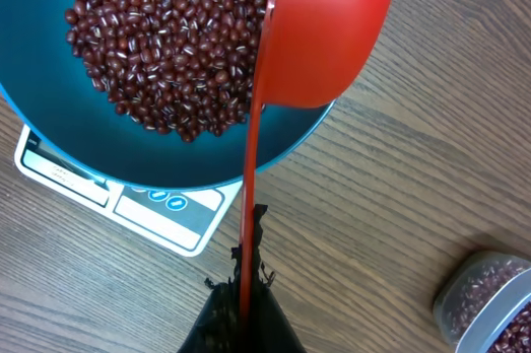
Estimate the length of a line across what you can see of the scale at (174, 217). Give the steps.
True size ≈ 15.2 cm
Edge pixels: (18, 168), (220, 221)
Size in the image = √((220 - 18)² + (221 - 168)²) = 209 px
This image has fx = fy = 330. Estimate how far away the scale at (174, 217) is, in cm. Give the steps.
Distance from the camera = focal length × true size / size in the image = 330 × 15.2 / 209 = 24.0 cm
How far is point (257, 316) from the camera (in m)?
0.07
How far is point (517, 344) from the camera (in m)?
0.26
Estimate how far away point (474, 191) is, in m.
0.26
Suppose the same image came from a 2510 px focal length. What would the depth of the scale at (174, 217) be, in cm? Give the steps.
Distance from the camera = focal length × true size / size in the image = 2510 × 15.2 / 209 = 182.5 cm
